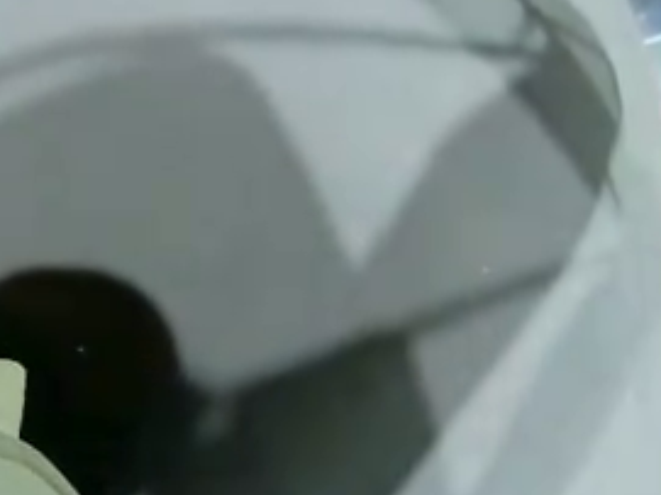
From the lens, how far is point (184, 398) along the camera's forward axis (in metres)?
0.146

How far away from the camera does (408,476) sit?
200 millimetres

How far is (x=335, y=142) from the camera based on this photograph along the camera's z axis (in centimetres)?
19.2

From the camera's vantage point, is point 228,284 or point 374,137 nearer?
point 228,284

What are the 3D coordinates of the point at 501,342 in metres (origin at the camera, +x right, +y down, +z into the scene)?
(0.086, 0.041, 0.242)

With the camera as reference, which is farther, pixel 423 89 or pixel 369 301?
pixel 423 89

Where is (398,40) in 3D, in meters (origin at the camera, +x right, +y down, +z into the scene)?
(0.038, -0.093, 0.224)

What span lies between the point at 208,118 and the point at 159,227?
0.135ft

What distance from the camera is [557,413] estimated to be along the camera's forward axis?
278mm

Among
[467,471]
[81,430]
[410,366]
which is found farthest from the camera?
[467,471]

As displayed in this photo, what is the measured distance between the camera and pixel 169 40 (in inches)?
6.22

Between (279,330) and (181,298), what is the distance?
3.6 cm

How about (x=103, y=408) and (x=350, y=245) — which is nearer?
(x=103, y=408)

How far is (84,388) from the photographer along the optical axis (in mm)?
128

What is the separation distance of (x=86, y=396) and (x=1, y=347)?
0.028m

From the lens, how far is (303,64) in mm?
189

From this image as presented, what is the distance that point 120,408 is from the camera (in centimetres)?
13.4

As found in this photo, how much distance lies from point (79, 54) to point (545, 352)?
0.261 meters

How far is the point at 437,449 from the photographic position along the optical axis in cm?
21.1

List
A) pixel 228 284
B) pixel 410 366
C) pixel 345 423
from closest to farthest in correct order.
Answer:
pixel 228 284
pixel 345 423
pixel 410 366

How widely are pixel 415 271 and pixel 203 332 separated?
9.4 centimetres

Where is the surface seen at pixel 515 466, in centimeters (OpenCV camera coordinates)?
(10.8, 10.7, 24.9)

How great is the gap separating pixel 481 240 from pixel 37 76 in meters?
0.194
